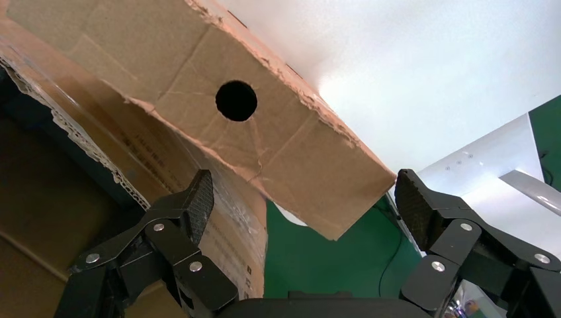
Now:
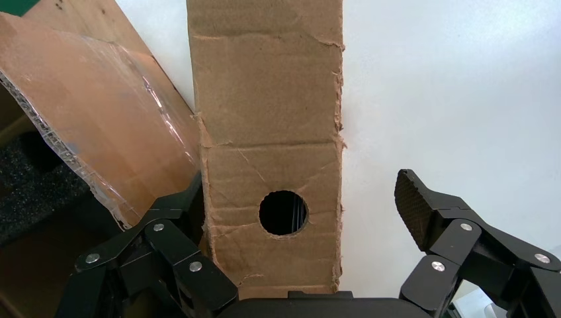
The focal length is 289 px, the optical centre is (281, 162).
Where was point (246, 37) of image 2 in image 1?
out of view
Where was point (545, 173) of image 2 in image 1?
[469, 70]
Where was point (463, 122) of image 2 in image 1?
[396, 13]
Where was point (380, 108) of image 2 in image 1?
out of view
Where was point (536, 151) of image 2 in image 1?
[464, 47]
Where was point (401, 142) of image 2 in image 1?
[334, 33]
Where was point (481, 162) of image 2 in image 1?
[411, 58]
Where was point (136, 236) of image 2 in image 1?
on the gripper
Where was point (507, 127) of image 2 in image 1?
[438, 20]
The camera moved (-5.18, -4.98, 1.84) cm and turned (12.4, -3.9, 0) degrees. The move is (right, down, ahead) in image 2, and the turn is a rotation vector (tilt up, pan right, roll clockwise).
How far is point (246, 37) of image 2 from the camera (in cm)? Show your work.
Match in image 1: out of view, so can't triangulate
Depth ≈ 10.2 cm
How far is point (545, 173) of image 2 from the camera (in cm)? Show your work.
Match in image 1: (469, 70)
Lens distortion: small
Without the rotation = (469, 70) rotated by (-12.4, 3.9, 0) degrees = (489, 133)
Disparity in x = 489 - 545 = -56 px
Pixels from centre = 489 - 281 = 208 px
Depth = (focal length · move right - pixels from centre · move ahead) / disparity = (289 · (-5.18) - 208 · 1.84) / (-56) = (-1497.02 - 382.72) / (-56) = -1879.74 / (-56) = 33.6 cm
